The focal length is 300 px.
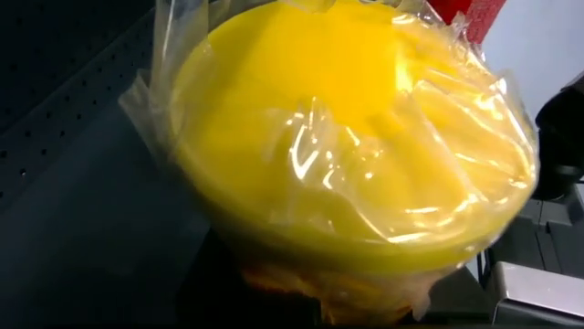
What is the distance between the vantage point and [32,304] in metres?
0.213

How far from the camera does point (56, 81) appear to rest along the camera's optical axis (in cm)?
28.4

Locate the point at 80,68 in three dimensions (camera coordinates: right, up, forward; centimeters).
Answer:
(-21.6, 10.5, 30.7)

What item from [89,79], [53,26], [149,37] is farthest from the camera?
[149,37]

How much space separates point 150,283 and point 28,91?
0.198 m

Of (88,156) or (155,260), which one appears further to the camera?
(88,156)

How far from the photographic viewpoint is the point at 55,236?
243mm

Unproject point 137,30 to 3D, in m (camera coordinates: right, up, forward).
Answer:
(-0.196, 0.178, 0.380)

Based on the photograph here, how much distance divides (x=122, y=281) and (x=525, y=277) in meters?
0.458

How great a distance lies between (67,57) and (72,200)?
14.1 centimetres

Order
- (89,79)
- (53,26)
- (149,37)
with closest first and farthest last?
(53,26), (89,79), (149,37)

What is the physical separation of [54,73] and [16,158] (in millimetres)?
84

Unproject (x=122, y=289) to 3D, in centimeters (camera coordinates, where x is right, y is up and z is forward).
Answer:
(-12.6, -8.7, 22.4)

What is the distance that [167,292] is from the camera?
226 millimetres

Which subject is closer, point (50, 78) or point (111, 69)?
point (50, 78)

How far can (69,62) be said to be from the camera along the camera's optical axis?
294mm

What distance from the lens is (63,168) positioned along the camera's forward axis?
286 mm

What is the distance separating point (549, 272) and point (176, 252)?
18.10 inches

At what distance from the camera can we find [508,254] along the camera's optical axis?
0.410 meters

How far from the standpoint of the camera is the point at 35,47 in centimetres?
25.8

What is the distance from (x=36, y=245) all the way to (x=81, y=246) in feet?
0.111

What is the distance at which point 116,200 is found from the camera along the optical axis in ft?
0.878

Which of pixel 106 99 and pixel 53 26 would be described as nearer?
pixel 53 26
